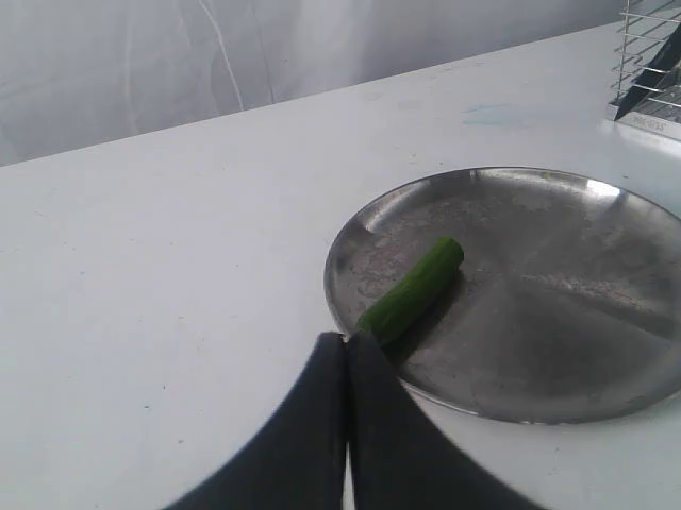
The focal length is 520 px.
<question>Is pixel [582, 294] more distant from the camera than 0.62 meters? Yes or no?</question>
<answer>no</answer>
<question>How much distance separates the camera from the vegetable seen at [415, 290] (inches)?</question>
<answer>13.4 inches</answer>
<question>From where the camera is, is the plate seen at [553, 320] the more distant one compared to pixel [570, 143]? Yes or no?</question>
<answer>no</answer>
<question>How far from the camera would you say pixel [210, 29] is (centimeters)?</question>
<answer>72.9 centimeters</answer>
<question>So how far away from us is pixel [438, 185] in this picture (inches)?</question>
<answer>18.3 inches</answer>
